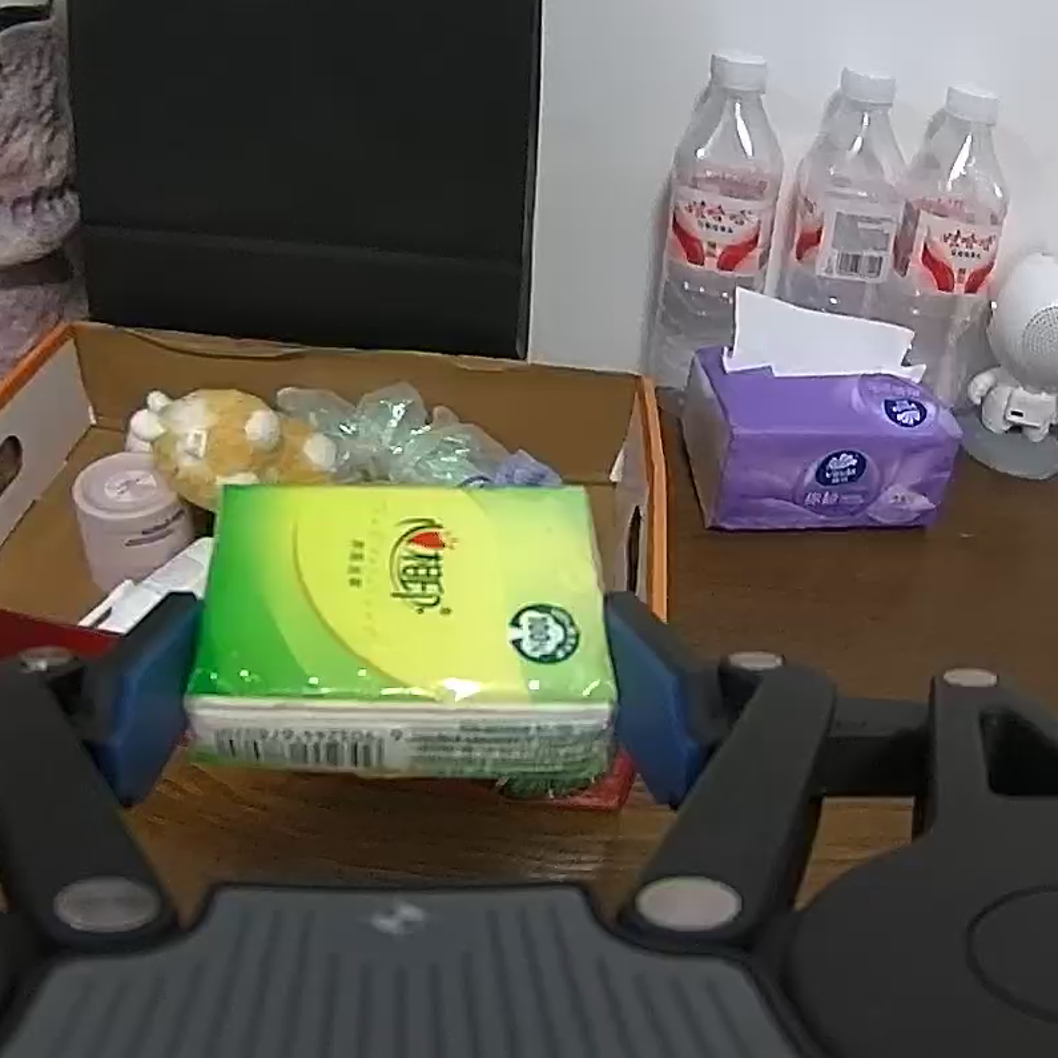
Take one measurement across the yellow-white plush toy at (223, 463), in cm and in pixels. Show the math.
True span ≈ 5.3 cm
Opposite edges: (200, 506), (258, 400)
Apparent span = √((258 − 200)² + (506 − 400)²) = 121 px
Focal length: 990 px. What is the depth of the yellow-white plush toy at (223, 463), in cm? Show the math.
Depth = focal length × true span ÷ apparent span = 990 × 5.3 ÷ 121 = 43.4 cm
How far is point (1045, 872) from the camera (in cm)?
5.1
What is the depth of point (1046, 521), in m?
0.500
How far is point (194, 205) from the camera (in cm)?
52.7
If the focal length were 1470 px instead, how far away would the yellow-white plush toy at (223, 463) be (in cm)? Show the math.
Depth = focal length × true span ÷ apparent span = 1470 × 5.3 ÷ 121 = 64.4 cm
